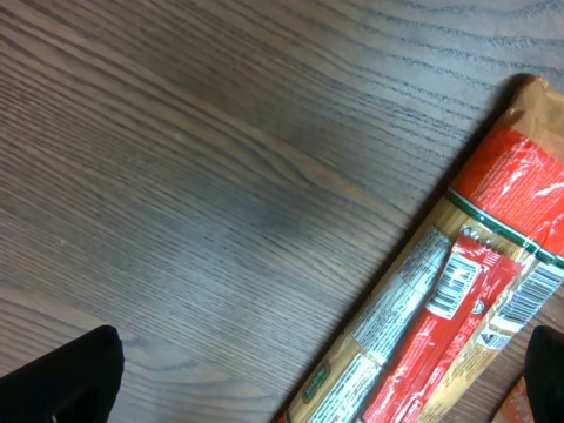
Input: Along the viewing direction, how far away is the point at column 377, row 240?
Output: 22.3 cm
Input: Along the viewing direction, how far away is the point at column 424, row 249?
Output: 19.5 cm
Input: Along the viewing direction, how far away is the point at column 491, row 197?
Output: 17.5 cm
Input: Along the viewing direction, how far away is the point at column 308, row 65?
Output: 19.5 cm
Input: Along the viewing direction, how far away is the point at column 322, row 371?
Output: 23.6 cm
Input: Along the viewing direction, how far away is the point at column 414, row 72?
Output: 19.0 cm
